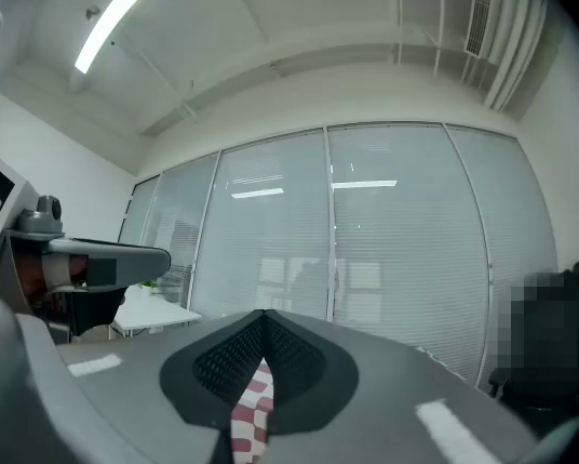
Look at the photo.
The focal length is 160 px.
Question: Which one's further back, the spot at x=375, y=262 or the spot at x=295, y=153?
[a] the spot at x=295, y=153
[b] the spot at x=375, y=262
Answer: [a]

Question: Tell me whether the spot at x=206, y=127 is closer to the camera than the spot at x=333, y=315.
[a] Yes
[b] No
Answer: [b]

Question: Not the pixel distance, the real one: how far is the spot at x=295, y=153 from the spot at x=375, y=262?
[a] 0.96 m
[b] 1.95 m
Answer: [a]

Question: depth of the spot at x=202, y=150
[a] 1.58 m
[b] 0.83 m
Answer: [a]

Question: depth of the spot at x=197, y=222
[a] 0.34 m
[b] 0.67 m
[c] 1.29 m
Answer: [c]

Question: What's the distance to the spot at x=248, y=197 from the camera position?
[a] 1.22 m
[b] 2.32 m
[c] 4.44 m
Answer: [a]

